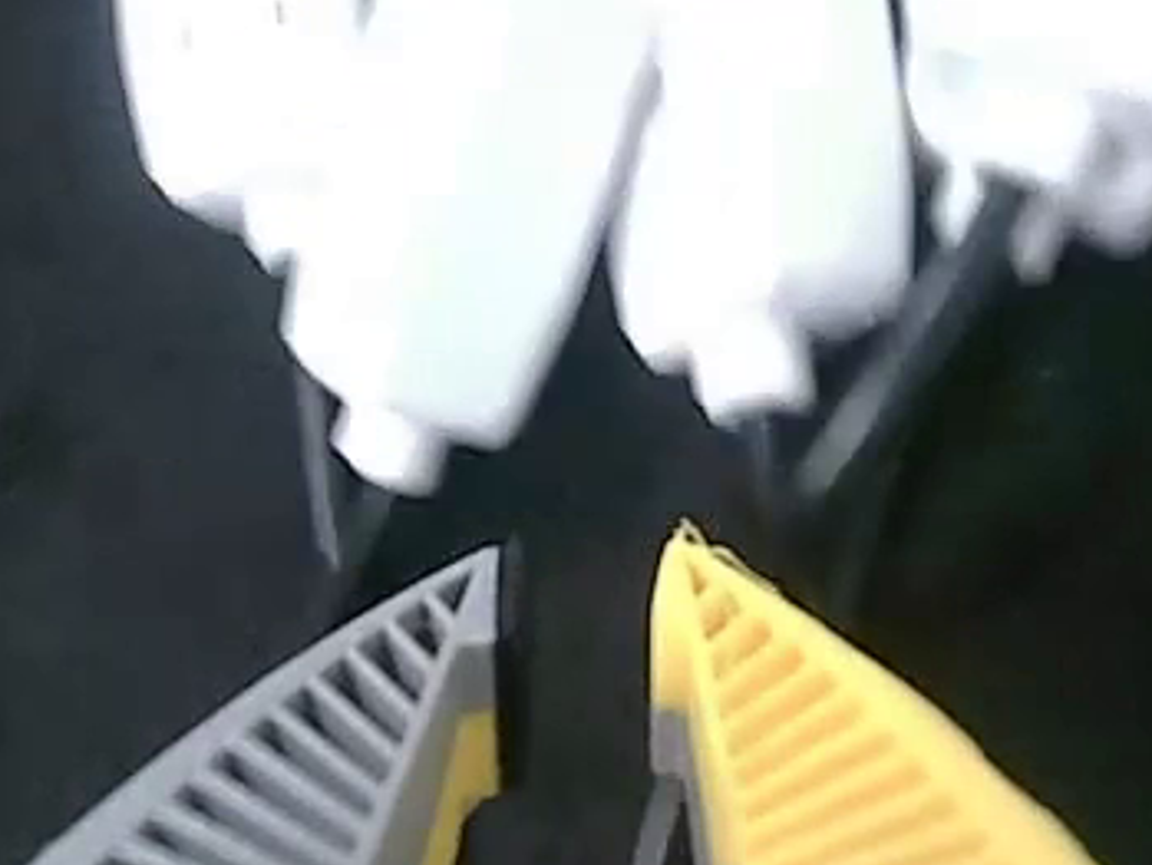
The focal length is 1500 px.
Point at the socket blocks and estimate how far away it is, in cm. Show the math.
Location: (760, 110)
Edge pixels: (649, 125), (902, 114)
Span in pixels = sqrt((902 - 649)^2 + (125 - 114)^2) = 253 px
Real span: about 2.5 cm
Depth = focal length * real span / span in pixels = 1500 * 2.5 / 253 = 14.8 cm
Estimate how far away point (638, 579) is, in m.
0.161
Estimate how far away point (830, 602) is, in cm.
15.4
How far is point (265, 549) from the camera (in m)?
0.174
